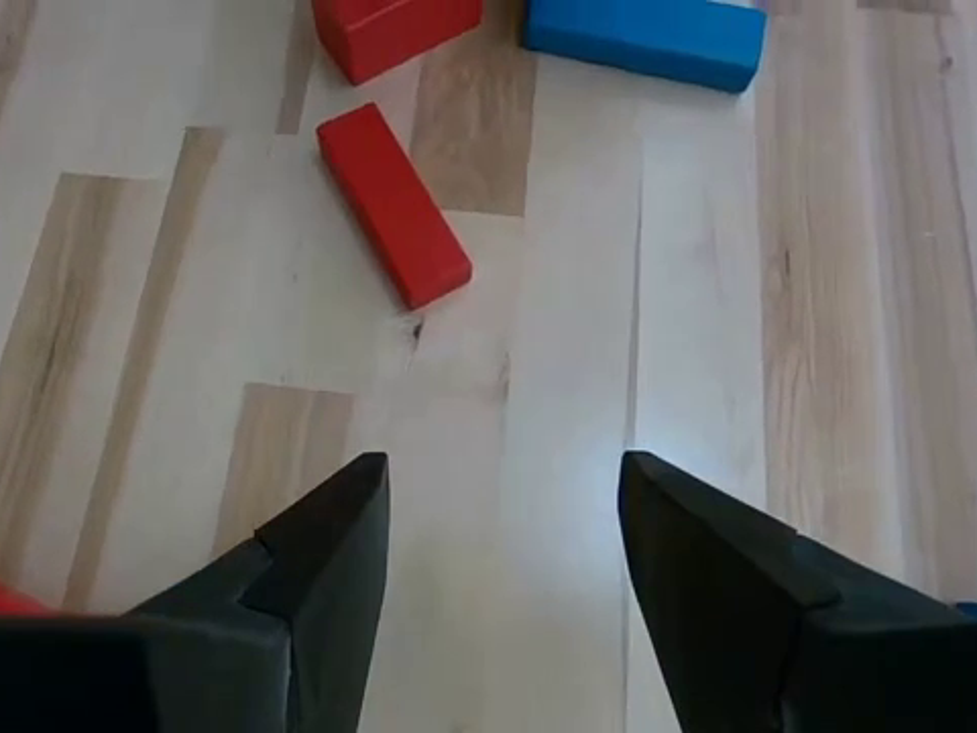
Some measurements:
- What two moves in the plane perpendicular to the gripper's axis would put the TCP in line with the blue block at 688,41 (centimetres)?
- right: 8.4 centimetres; up: 8.6 centimetres
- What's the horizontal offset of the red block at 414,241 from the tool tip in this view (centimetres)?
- left: 2.0 centimetres
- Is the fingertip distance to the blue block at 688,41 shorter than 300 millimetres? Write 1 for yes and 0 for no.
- 1
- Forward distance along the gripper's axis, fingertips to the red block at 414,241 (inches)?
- 5.1 inches
